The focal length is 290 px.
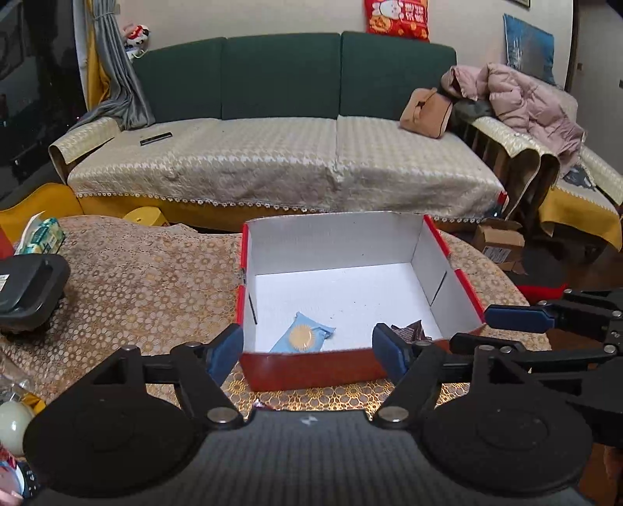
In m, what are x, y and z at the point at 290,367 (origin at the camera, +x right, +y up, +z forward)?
(-0.018, -0.108, 0.277)

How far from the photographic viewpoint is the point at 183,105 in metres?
1.35

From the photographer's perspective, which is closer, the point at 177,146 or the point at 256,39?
the point at 177,146

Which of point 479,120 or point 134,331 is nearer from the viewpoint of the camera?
point 134,331

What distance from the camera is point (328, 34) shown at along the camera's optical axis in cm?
114.2

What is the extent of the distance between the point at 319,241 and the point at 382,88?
121.3 centimetres

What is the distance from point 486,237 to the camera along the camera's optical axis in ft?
2.90

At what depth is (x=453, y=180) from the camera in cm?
91.7

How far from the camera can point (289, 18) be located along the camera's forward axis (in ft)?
3.85

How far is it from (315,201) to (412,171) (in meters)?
0.36

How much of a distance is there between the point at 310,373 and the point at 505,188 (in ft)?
3.79

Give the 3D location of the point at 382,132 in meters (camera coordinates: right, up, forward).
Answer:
(0.322, 0.552, 1.159)

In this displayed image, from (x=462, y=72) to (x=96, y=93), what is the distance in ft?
6.50

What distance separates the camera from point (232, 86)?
1.30 m

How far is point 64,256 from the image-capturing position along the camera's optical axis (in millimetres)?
505

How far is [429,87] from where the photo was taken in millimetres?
1209

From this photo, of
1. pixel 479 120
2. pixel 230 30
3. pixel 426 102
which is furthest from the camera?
pixel 230 30

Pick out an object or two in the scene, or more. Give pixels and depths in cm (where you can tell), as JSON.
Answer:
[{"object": "black case", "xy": [27, 283]}, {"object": "covered sofa", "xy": [280, 164], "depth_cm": 94.8}, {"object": "dark brown wrapped snack", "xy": [409, 331]}, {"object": "green tissue pack", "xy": [42, 233]}]
